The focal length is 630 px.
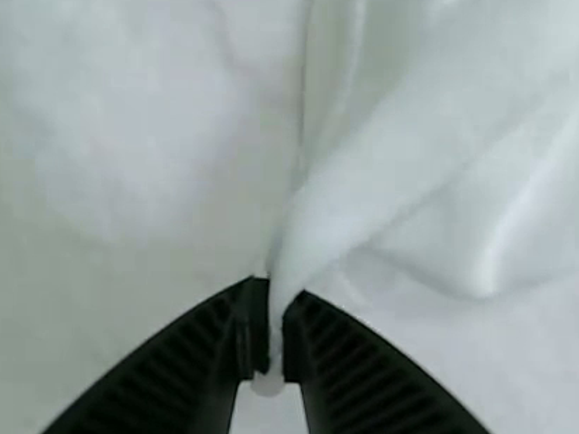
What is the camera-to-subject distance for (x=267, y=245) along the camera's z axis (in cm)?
14.2

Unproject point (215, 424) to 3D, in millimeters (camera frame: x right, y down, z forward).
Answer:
(-12, 33, 103)

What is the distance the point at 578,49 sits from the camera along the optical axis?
12.5 cm

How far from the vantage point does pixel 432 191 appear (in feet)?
0.439

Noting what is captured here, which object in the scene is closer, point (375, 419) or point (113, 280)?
point (375, 419)

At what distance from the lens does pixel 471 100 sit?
129 millimetres

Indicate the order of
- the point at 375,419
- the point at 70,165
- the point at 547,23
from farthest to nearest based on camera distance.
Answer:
1. the point at 70,165
2. the point at 547,23
3. the point at 375,419

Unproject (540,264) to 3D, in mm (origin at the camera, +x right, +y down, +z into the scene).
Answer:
(53, 10, 133)

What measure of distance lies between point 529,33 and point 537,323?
0.203ft

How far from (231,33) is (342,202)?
0.142ft

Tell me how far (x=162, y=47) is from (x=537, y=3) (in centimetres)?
7.8

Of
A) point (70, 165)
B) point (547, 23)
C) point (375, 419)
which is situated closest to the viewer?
point (375, 419)

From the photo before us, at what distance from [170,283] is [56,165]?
0.038m

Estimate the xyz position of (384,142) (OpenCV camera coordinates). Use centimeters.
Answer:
(2.0, -1.6, 13.3)

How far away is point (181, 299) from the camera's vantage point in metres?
0.153

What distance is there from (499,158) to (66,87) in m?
0.097

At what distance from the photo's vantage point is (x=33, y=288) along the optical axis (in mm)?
160

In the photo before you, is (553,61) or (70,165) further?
(70,165)

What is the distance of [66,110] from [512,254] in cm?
10.4

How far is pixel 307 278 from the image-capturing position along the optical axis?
13.9cm

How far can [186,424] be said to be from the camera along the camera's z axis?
0.093 m

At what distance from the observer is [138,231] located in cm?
15.0
